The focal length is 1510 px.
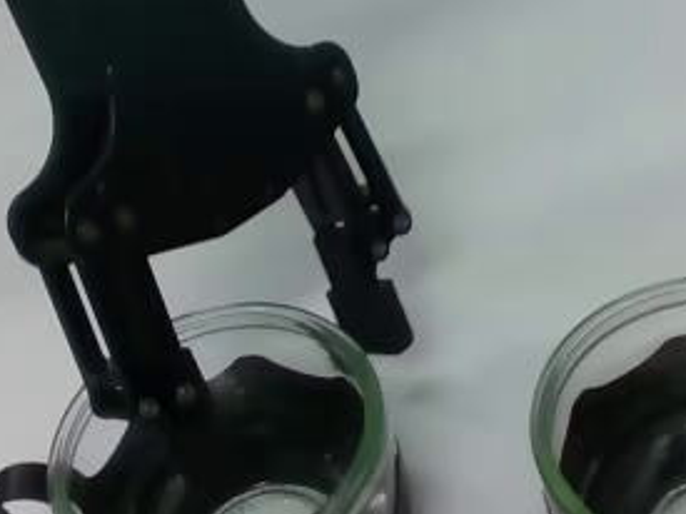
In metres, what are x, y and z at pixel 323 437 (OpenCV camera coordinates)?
(-0.005, 0.043, 0.359)

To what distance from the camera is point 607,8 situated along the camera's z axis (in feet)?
1.574

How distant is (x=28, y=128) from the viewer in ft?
1.665

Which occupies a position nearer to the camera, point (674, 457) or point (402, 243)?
point (674, 457)

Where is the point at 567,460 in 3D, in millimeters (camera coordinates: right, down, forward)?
(46, 42, 317)

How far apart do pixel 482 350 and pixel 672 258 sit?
5.6 centimetres

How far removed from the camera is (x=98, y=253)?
12.15 inches

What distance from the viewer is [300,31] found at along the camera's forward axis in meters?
0.509

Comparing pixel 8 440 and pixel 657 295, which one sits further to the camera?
pixel 8 440

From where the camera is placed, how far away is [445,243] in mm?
423

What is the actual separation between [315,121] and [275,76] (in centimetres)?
1.5

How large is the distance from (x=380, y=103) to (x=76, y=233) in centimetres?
18.5

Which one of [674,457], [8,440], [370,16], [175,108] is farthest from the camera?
[370,16]

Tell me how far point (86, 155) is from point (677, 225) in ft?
0.575

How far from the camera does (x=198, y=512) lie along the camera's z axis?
36.6 cm

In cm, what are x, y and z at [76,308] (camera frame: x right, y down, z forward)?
(-5.7, 1.1, 32.5)

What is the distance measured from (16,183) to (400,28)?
0.136 metres

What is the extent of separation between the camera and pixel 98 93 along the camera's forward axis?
0.980ft

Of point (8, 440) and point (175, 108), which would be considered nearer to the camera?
point (175, 108)

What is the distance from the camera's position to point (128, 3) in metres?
0.294

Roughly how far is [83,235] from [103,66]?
0.035 m

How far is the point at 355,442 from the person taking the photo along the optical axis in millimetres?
348

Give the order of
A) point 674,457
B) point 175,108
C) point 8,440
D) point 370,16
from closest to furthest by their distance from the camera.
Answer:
1. point 175,108
2. point 674,457
3. point 8,440
4. point 370,16
